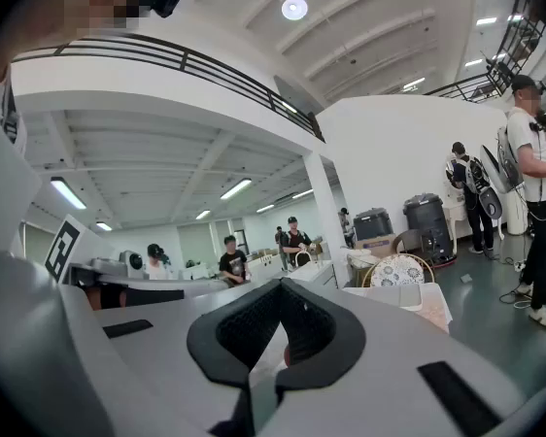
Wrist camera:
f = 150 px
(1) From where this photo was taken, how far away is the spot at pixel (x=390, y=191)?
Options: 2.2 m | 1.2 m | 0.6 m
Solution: 2.2 m
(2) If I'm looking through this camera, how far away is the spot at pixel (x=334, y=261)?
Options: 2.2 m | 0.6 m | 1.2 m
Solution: 2.2 m
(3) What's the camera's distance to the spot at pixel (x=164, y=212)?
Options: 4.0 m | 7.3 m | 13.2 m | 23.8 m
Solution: 4.0 m
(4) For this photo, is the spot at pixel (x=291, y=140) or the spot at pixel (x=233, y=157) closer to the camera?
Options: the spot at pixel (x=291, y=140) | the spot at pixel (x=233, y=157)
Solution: the spot at pixel (x=291, y=140)
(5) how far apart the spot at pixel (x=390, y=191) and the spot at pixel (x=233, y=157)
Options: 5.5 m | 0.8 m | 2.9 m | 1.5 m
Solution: 2.9 m
